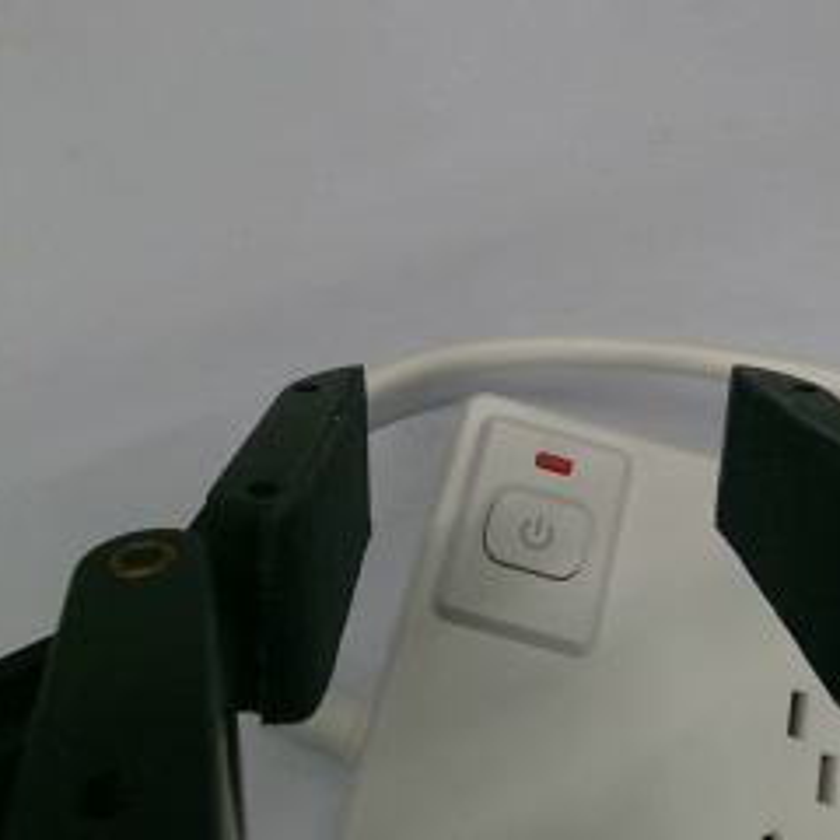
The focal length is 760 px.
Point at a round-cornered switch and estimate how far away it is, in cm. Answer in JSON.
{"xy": [537, 533], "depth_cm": 13.5}
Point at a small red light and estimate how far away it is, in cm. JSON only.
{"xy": [558, 463], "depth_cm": 14.0}
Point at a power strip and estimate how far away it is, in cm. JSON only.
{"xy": [603, 708], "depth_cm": 12.8}
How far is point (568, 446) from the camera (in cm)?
14.2
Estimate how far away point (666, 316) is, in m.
0.18
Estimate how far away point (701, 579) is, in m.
0.14
